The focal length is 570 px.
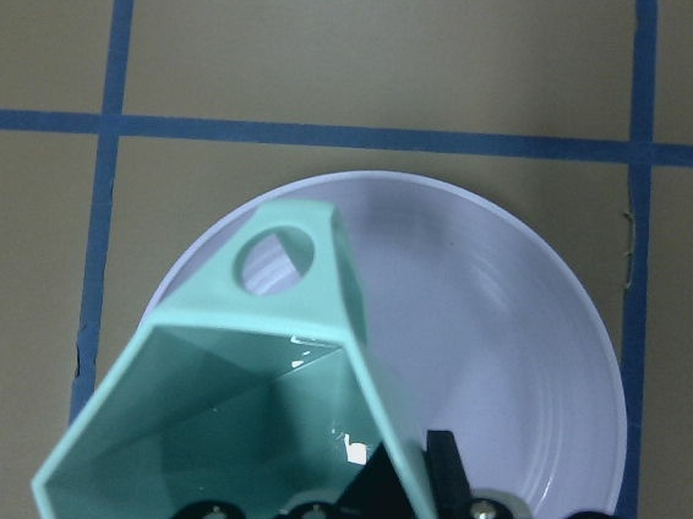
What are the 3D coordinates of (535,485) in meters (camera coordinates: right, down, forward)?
(0.078, 0.093, 0.231)

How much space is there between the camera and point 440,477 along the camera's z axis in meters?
0.13

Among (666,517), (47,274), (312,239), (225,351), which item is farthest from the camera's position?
(47,274)

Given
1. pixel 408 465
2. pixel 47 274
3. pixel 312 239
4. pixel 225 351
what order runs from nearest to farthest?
pixel 408 465 → pixel 225 351 → pixel 312 239 → pixel 47 274

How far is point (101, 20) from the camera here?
273 millimetres

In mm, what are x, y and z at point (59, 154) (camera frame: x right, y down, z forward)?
(-134, -49, 271)

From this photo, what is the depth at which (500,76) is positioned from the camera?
252 millimetres

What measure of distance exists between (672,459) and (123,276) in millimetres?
255

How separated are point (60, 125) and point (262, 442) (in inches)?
6.91

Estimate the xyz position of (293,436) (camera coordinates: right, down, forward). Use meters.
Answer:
(-0.022, 0.072, 0.231)

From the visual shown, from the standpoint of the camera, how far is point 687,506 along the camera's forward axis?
23.4 centimetres

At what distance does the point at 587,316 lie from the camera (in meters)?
0.22

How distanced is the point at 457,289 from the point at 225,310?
11.5 centimetres

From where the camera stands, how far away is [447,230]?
23.6 cm

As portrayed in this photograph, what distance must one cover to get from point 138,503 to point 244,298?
0.06 meters

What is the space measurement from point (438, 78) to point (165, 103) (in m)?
0.13

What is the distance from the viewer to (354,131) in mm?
257

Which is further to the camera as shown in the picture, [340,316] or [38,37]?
[38,37]

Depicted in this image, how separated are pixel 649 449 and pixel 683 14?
0.19m

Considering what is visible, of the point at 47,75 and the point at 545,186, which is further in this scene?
the point at 47,75

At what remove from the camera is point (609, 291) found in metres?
0.24

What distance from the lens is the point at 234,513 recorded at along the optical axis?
0.11m

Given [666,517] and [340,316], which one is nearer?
[340,316]
